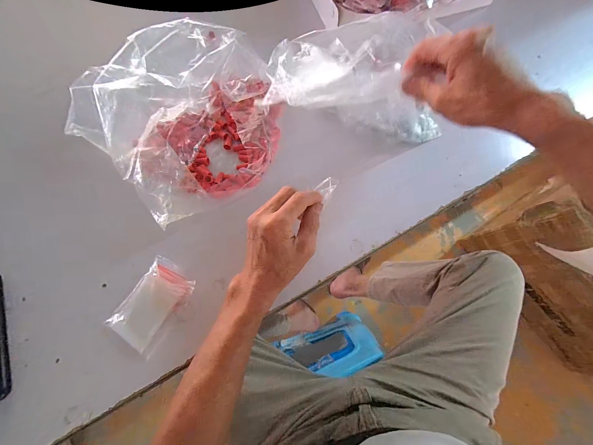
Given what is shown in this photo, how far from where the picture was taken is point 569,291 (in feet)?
2.671

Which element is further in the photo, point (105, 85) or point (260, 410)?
point (260, 410)

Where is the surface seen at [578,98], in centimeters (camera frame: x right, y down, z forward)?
(123.9, -54.3, 110.2)

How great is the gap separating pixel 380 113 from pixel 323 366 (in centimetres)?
55.1

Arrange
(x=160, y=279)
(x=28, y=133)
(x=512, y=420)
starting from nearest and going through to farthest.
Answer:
(x=160, y=279) < (x=28, y=133) < (x=512, y=420)

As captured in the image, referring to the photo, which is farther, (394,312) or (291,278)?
(394,312)

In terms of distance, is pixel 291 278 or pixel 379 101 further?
pixel 379 101

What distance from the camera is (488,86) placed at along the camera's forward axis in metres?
0.224

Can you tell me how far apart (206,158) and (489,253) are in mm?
617

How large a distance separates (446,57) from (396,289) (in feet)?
1.877

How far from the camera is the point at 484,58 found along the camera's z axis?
0.727ft

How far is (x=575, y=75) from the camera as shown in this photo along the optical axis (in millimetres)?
1069

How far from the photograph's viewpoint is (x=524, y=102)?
0.718ft

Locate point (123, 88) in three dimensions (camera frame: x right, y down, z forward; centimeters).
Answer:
(-23.4, -18.1, 34.0)

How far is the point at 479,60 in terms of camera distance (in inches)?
8.79

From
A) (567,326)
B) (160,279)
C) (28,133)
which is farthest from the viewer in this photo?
(567,326)

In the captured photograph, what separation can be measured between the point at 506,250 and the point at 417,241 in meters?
0.308

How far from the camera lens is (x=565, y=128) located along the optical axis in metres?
0.209

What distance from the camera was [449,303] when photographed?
1.790ft

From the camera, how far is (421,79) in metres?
0.275

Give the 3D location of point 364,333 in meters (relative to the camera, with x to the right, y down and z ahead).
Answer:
(0.186, 0.302, 0.684)

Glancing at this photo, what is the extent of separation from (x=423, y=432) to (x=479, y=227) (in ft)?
3.754

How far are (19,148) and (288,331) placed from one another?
3.005ft
